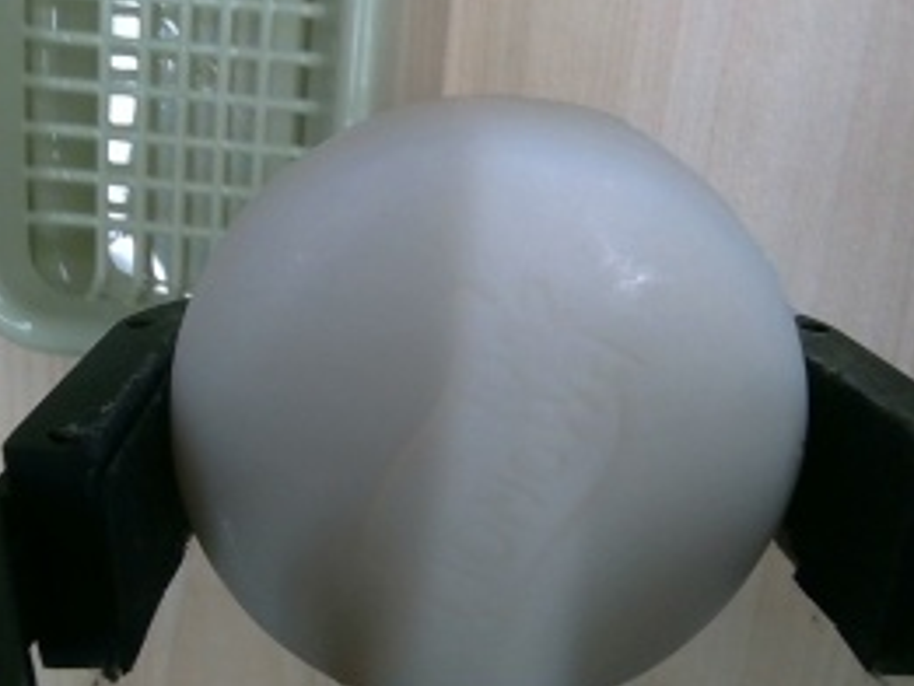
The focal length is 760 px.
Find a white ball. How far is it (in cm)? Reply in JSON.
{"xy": [488, 379], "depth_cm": 6.9}
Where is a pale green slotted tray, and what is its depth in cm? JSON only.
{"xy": [169, 12], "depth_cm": 16.3}
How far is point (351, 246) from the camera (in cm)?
6.9
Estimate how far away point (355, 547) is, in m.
0.074
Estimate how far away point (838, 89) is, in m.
0.169
